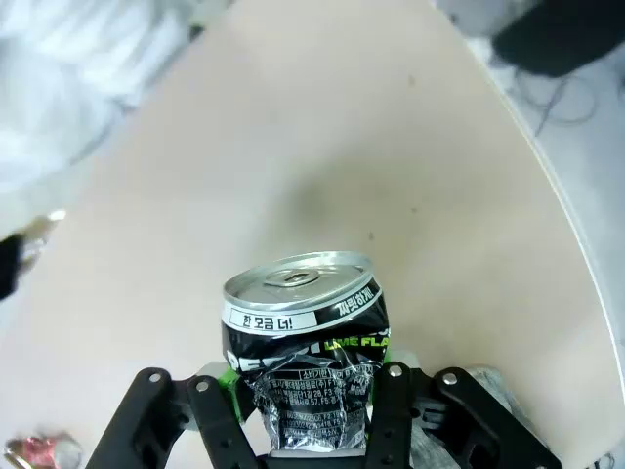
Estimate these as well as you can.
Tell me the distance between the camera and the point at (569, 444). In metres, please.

0.267 meters

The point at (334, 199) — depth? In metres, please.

0.235 meters

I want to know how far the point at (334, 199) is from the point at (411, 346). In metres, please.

0.127 meters

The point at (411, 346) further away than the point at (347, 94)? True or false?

true

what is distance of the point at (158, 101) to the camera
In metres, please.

0.231 meters

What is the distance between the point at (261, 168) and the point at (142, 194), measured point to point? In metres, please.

0.101 meters

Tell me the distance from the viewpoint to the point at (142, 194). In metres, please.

0.253 meters

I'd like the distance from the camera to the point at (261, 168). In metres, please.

0.235 meters

